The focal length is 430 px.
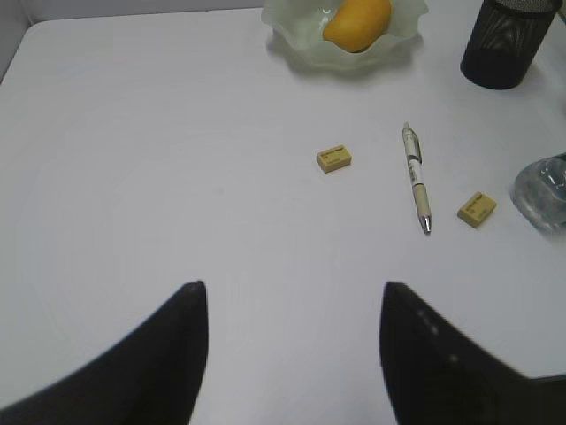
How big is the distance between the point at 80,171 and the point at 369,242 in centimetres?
30.7

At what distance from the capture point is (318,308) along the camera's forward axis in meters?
0.362

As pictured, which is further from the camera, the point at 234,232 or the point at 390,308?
the point at 234,232

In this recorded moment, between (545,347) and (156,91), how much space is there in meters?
0.484

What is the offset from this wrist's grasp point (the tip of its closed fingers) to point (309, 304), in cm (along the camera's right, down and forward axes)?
(2.0, 5.9, 24.4)

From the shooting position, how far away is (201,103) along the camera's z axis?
53.1cm

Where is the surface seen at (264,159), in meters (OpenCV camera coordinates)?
(-0.020, -0.039, 0.470)

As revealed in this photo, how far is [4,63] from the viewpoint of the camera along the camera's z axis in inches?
22.84

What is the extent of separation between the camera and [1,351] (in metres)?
0.342

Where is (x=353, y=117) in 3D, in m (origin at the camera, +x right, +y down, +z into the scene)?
(0.082, -0.093, 0.511)

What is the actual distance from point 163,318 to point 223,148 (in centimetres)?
39.6

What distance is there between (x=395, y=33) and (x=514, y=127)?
20.3 cm

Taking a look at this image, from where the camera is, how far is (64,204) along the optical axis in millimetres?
434

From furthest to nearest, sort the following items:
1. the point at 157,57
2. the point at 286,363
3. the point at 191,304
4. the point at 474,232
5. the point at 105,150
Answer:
the point at 157,57 > the point at 105,150 > the point at 474,232 > the point at 286,363 > the point at 191,304

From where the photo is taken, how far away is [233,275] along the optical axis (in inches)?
15.03

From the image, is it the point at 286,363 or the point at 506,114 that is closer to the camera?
the point at 286,363

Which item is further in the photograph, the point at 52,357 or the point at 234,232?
the point at 234,232

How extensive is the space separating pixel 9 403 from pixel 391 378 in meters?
0.326

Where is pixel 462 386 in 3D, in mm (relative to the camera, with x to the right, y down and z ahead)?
(29, 31, 71)

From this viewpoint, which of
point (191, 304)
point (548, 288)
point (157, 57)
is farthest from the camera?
point (157, 57)

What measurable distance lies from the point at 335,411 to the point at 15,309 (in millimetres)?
271

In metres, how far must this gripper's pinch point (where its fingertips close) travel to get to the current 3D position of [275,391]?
0.230

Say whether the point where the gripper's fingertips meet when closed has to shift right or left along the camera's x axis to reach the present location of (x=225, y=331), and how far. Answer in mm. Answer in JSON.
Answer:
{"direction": "left", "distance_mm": 49}

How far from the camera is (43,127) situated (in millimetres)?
505

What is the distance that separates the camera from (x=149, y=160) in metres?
0.471

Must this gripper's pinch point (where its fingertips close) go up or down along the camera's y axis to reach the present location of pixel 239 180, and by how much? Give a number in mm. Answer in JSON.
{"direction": "up", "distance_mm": 48}

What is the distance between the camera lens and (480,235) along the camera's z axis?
0.407 m
